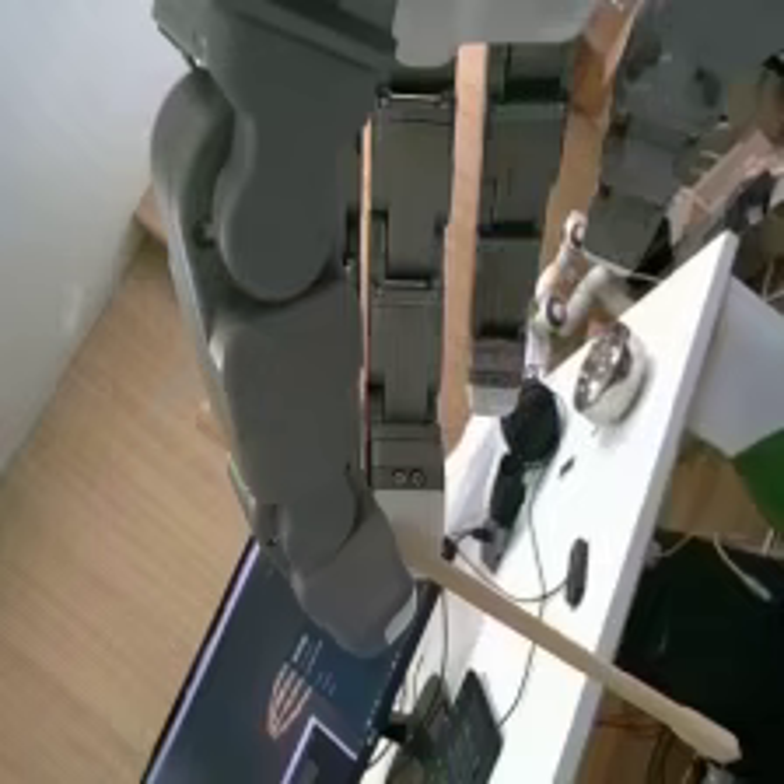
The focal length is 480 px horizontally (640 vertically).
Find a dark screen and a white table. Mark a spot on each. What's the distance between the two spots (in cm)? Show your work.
Dark screen: at (246, 691), depth ≈ 81.0 cm
White table: at (610, 498), depth ≈ 57.8 cm
Difference in the image plane ≈ 58.9 cm
Depth difference = 81.0 - 57.8 = 23.2 cm
Total distance = √(difference in the image plane² + depth difference²) = √(58.9² + 23.2²) = 63.3 cm
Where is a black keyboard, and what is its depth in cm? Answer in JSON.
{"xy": [460, 736], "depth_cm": 65.1}
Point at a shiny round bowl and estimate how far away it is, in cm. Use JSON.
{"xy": [610, 372], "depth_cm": 63.4}
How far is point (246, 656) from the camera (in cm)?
81.9
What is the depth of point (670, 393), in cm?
55.0
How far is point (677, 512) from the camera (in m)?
1.607
